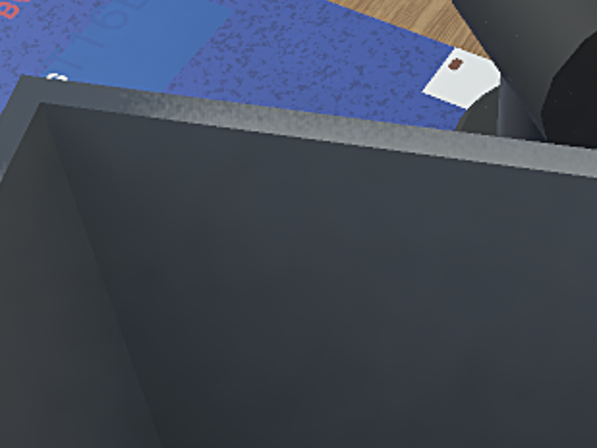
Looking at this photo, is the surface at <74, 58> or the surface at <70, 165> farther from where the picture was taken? surface at <74, 58>
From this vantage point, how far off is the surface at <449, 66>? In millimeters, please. 673
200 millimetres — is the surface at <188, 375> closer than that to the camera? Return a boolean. false
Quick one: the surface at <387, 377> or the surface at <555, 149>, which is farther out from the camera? surface at <387, 377>
